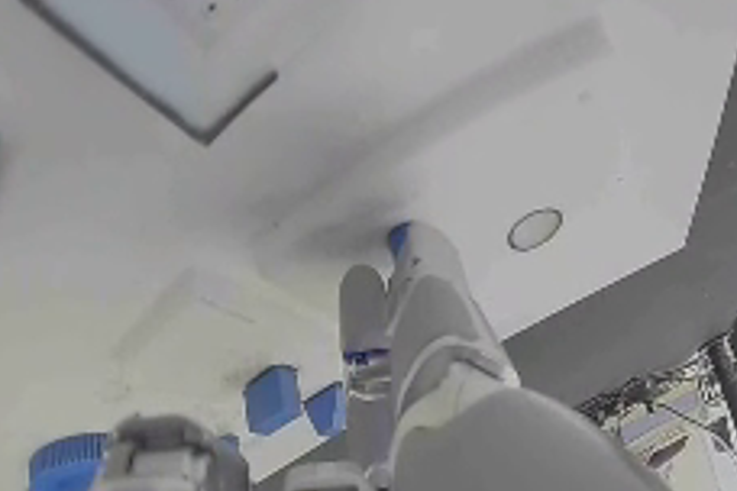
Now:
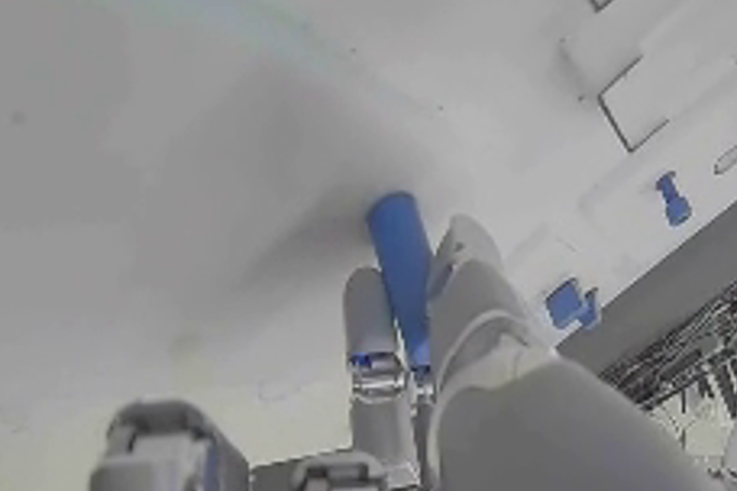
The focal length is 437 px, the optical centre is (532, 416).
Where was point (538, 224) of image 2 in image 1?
[174, 268]
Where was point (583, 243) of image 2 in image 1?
[289, 314]
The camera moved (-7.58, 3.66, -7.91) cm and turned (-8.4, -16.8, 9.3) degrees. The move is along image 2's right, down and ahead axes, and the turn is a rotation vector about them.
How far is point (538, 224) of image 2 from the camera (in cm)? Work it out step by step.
Match in image 1: (174, 268)
Lens distortion: too large to triangulate
Estimated depth ≈ 19.4 cm
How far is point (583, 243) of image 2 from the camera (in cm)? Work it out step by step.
Match in image 1: (289, 314)
Lens distortion: too large to triangulate
Estimated depth ≈ 23.3 cm
